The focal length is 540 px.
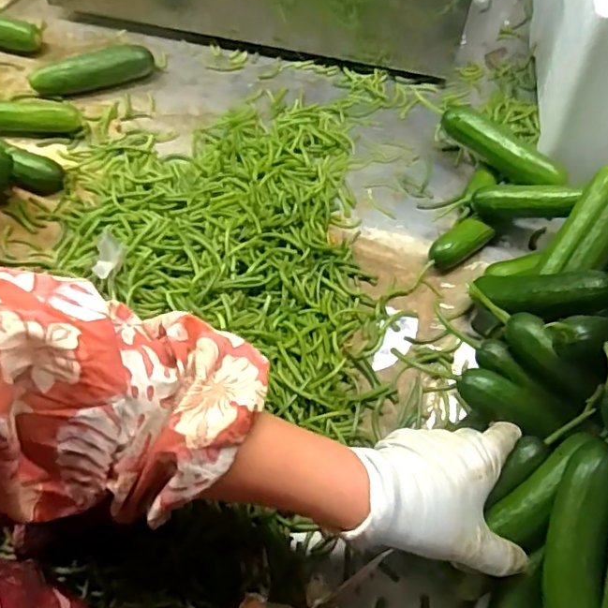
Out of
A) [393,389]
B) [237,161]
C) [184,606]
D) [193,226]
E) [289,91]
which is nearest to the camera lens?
[184,606]

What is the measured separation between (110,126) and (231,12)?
0.755 feet

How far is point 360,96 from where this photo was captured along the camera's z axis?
625mm

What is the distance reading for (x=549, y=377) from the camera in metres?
0.385

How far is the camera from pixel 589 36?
1.397 ft

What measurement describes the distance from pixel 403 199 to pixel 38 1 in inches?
20.26

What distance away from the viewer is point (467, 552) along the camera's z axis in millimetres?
297

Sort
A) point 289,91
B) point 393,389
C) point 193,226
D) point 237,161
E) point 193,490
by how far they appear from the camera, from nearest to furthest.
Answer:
point 193,490 < point 393,389 < point 193,226 < point 237,161 < point 289,91

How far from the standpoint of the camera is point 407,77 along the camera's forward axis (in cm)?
63.0

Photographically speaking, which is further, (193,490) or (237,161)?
(237,161)

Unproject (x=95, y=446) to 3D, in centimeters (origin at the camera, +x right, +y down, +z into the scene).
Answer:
(-9.9, 6.8, 25.8)

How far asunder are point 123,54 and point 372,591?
593 millimetres

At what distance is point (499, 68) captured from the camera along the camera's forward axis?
2.114 ft

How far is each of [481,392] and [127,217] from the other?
361 millimetres

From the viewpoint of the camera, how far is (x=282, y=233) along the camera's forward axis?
0.509 meters

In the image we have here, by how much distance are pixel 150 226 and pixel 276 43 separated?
30.1cm

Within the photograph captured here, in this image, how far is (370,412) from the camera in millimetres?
455

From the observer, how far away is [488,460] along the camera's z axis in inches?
12.92

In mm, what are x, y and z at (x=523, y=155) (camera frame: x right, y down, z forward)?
(210, -142, 513)

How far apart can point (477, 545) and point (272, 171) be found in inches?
15.52

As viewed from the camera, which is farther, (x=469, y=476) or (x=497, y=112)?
(x=497, y=112)

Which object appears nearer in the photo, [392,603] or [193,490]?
[193,490]

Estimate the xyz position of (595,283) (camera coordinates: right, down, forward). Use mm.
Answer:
(215, -15, 389)
